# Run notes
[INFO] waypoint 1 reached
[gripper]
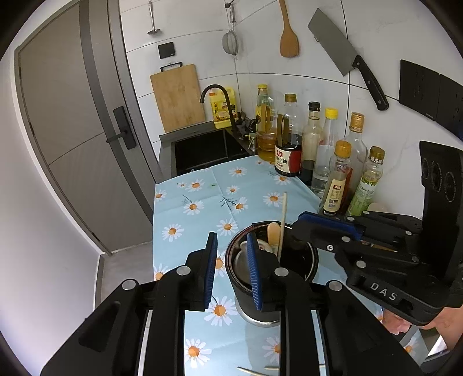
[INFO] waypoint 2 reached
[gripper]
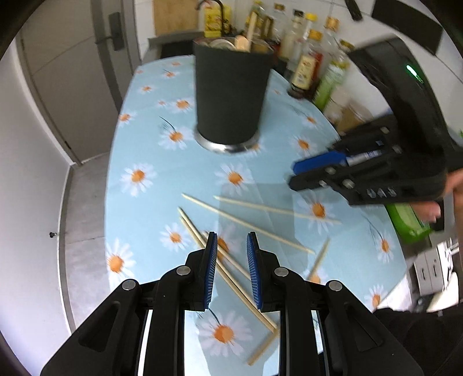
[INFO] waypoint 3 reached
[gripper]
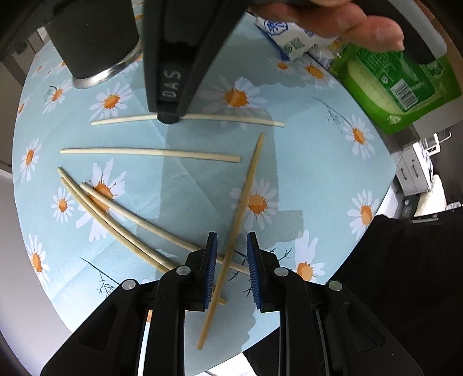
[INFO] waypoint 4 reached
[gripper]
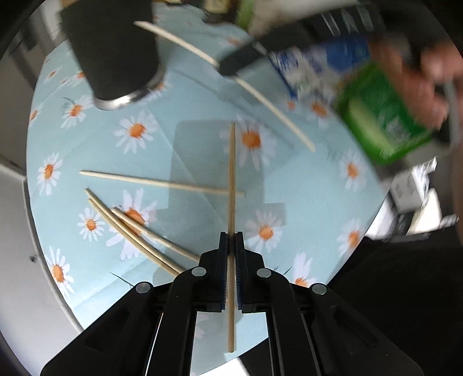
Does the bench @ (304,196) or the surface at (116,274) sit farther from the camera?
the bench @ (304,196)
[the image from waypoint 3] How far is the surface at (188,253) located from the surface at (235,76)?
roughly 17.8 cm
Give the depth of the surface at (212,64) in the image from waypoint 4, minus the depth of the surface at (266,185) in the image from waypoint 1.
-32.7 cm
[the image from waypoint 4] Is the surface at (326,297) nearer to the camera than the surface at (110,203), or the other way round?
the surface at (326,297)
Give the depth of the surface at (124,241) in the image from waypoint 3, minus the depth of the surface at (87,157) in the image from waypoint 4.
-4.0 cm
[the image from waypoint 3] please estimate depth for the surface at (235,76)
roughly 16.3 cm
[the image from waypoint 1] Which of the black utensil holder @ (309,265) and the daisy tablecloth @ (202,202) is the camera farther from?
the daisy tablecloth
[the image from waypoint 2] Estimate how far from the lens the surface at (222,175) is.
roughly 26.0 cm
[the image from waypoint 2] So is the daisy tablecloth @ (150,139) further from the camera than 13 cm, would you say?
yes
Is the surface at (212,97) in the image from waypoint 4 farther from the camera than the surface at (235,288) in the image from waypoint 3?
yes
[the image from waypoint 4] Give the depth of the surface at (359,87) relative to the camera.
roughly 17.8 cm
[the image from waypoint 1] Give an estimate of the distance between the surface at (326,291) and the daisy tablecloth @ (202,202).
roughly 47.7 cm
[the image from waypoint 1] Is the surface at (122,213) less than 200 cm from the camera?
yes
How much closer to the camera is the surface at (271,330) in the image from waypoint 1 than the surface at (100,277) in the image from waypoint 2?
62.4 cm
